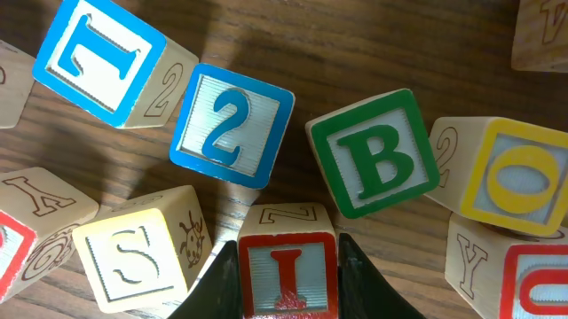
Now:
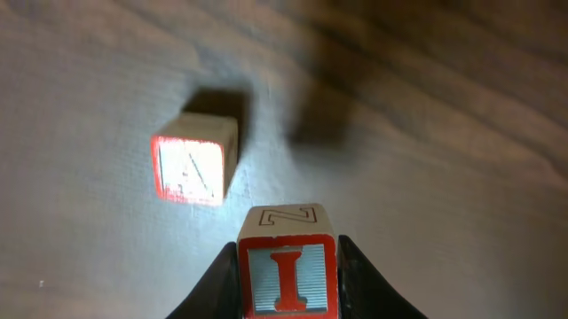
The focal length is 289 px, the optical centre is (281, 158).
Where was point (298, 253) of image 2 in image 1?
moved
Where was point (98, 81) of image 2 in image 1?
out of view
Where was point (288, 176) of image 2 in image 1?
out of view
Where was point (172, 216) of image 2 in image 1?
out of view
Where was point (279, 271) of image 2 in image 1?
moved
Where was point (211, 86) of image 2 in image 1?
out of view
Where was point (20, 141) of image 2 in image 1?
out of view
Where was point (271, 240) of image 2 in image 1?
moved
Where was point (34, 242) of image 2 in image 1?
out of view
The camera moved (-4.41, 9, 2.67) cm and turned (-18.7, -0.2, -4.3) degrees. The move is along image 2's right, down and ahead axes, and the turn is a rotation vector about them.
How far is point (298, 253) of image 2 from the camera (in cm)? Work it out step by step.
Same point in image 1: it moved, so can't triangulate
Depth ≈ 8.6 cm
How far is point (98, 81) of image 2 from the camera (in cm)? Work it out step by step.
Same point in image 1: out of view, so can't triangulate
Depth ≈ 13.3 cm
